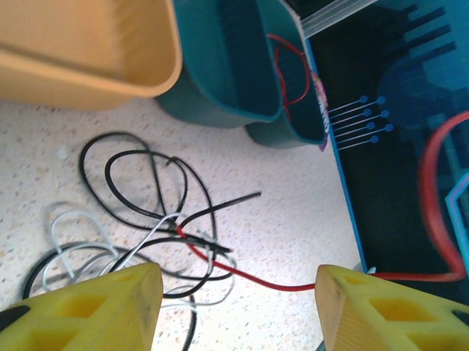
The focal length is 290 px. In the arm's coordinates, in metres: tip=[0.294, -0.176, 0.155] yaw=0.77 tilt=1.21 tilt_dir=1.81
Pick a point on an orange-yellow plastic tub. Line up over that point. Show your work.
Orange-yellow plastic tub: pixel (74, 54)
Spot straight below the gripper: (51, 293)
Error right in the image ≈ -0.036 m (measured parallel to the ground, though from here the point appears right of the landing spot)
Error up in the image ≈ 0.168 m
Image right, in the arm's axes = (cos(yaw), sin(yaw)) = (cos(0.77), sin(0.77)) = (0.718, 0.696)
Image up, in the arm's axes = (-sin(yaw), cos(yaw)) = (-0.696, 0.718)
Move = error right · image right + error up · image up = -0.036 · (0.718, 0.696) + 0.168 · (-0.696, 0.718) = (-0.143, 0.096) m
Goal = tip + move = (0.294, -0.176) + (-0.143, 0.096) = (0.151, -0.080) m
Length of the move = √((-0.143)² + 0.096²) = 0.172 m
Already lined up (within 0.02 m)? 0.172 ≥ 0.02, so no
